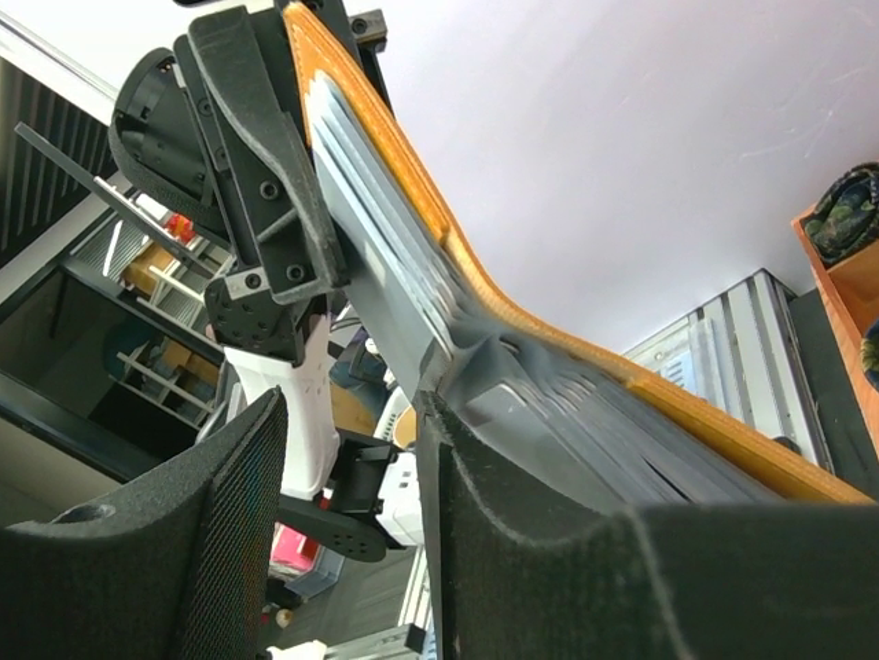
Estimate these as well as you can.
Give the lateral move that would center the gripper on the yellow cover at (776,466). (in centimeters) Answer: right: 8.1 cm
